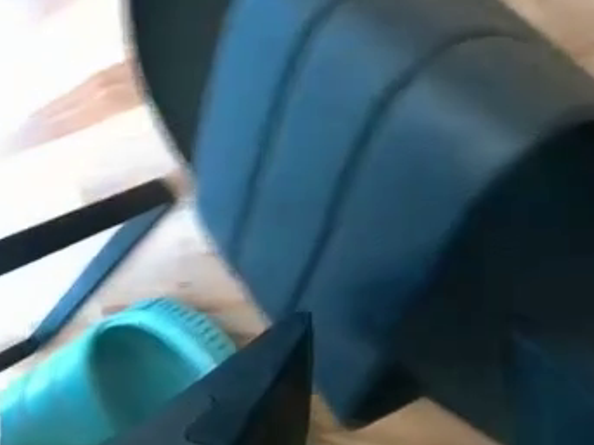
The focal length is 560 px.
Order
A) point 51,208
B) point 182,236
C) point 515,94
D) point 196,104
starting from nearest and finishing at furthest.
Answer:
1. point 515,94
2. point 196,104
3. point 182,236
4. point 51,208

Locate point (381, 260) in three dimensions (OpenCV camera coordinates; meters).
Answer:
(0.016, 0.007, 0.107)

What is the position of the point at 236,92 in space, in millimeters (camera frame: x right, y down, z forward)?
(-13, -28, 126)

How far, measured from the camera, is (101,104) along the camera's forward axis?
0.244m

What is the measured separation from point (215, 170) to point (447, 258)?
6.5cm

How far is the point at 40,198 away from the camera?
30.1 cm

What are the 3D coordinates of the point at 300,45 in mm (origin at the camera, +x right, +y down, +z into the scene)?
(1, -34, 111)

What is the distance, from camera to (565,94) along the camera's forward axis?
0.090 metres

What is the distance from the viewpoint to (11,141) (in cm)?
29.7

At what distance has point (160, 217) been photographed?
0.250 m

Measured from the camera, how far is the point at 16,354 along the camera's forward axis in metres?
0.391

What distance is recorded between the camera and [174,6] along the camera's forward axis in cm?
15.4

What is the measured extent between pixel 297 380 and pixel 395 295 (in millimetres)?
30

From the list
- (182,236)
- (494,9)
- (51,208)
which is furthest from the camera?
(51,208)

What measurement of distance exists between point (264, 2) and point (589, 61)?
76 millimetres

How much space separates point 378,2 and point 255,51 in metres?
0.028

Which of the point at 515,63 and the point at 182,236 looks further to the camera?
the point at 182,236

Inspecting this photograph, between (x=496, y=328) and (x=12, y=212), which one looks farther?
(x=12, y=212)

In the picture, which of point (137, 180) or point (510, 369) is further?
point (137, 180)

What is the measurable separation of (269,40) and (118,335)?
6.47 inches

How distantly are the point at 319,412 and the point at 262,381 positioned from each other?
169 mm

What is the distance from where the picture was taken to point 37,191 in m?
0.301

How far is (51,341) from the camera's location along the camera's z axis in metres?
0.356
